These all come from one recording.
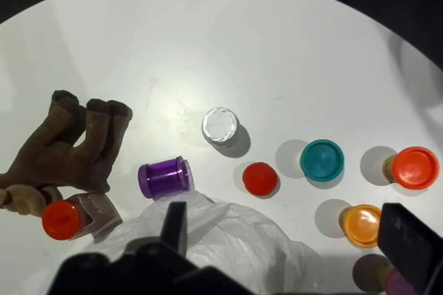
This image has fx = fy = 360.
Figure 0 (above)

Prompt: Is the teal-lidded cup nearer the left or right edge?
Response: right

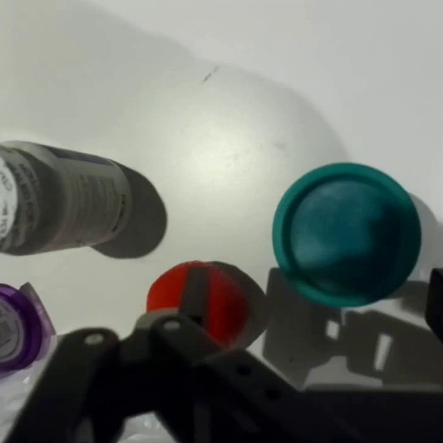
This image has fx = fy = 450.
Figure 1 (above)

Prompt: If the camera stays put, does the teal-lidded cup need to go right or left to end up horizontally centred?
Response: left

